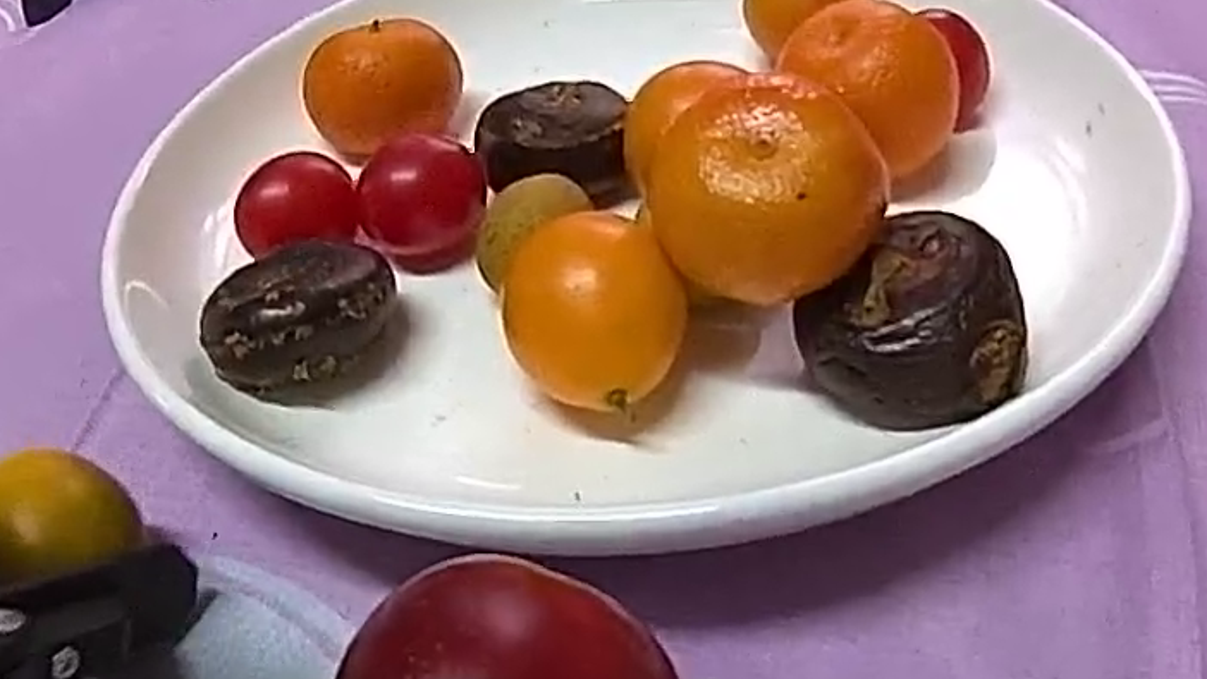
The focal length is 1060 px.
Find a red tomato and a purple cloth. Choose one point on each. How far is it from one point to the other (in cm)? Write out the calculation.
Red tomato: at (420, 195), depth: about 23.5 cm
Purple cloth: at (1175, 667), depth: about 14.5 cm
Gap across the image: about 15.8 cm
Depth gap = 23.5 - 14.5 = 9.0 cm
Total distance = sqrt(gap across the image^2 + depth gap^2) = sqrt(15.8^2 + 9.0^2) = 18.2 cm
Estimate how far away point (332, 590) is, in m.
0.19
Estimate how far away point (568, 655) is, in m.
0.10
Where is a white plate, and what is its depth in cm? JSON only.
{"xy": [439, 442], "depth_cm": 20.7}
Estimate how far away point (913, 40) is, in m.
0.22
